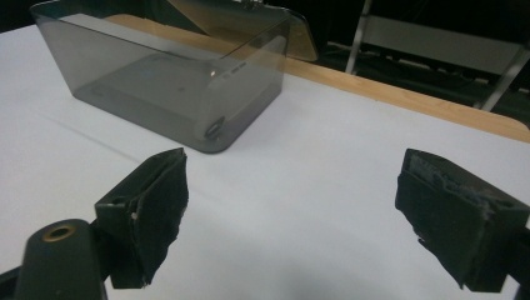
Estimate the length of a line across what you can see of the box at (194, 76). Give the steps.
Actual size ~ 25.1 cm
Edges: (63, 76), (281, 76)
Size in pixels = 281 - 63 = 218 px
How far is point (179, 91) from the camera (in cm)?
23.3
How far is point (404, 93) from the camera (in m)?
0.423
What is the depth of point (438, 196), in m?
0.077
